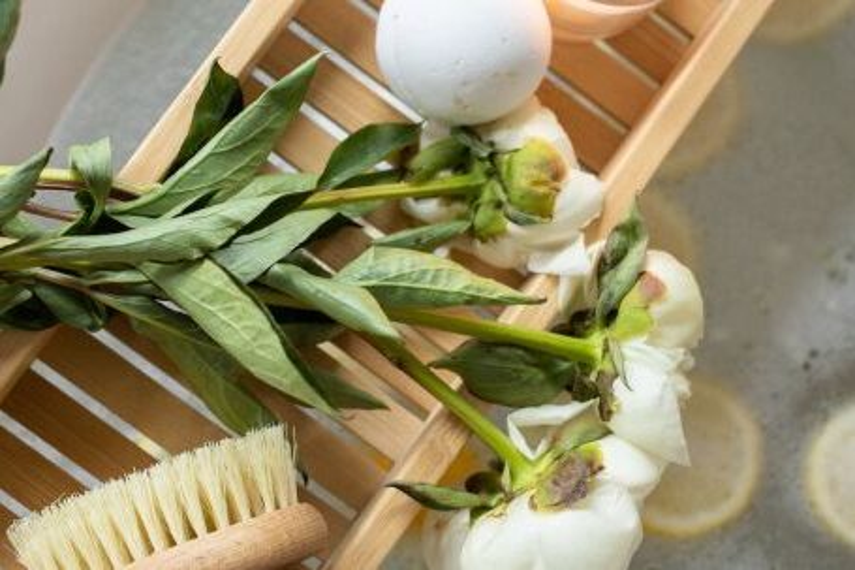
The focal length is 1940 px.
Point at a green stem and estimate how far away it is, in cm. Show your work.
Position in the image: (506, 335)
Opposite edges: (388, 311), (602, 354)
Span in the image = √((602 - 388)² + (354 - 311)²) = 218 px
True span ≈ 7.7 cm
Distance = focal length · true span / span in the image = 1940 · 7.7 / 218 = 68.5 cm
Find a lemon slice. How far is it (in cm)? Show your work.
Position in the image: (709, 467)
Opposite edges: (681, 537), (735, 397)
Span in the image = √((735 - 681)² + (537 - 397)²) = 150 px
True span ≈ 6.7 cm
Distance = focal length · true span / span in the image = 1940 · 6.7 / 150 = 86.7 cm
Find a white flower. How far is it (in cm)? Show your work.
Position in the image: (532, 237)
Opposite edges: (483, 126), (572, 273)
Span in the image = √((572 - 483)² + (273 - 126)²) = 172 px
True span ≈ 6.3 cm
Distance = focal length · true span / span in the image = 1940 · 6.3 / 172 = 71.1 cm
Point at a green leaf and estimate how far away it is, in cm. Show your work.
Position in the image: (230, 151)
Opposite edges: (117, 217), (318, 57)
Span in the image = √((318 - 117)² + (217 - 57)²) = 257 px
True span ≈ 8.8 cm
Distance = focal length · true span / span in the image = 1940 · 8.8 / 257 = 66.4 cm
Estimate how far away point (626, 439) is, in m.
0.679
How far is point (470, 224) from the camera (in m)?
0.710
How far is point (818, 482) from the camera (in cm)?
86.4
